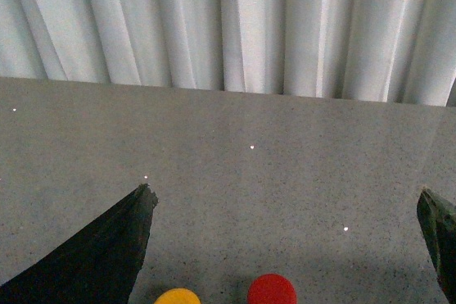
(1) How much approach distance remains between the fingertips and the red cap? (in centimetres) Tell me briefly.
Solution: Roughly 7.3 centimetres ahead of the tips.
